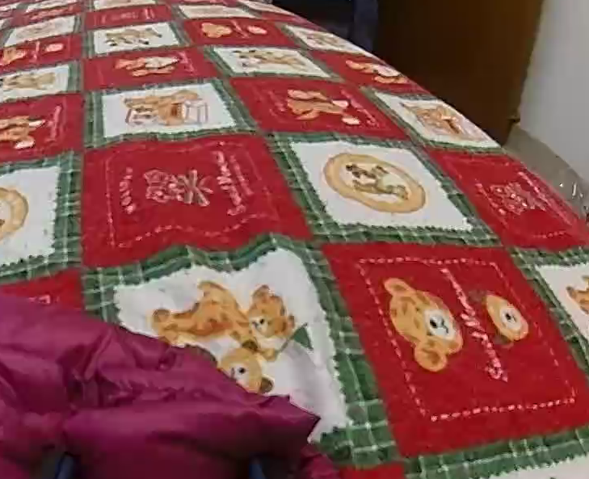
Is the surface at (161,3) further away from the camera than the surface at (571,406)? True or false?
true
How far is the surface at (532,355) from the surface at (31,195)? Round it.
22 cm
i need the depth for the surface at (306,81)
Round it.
35 cm
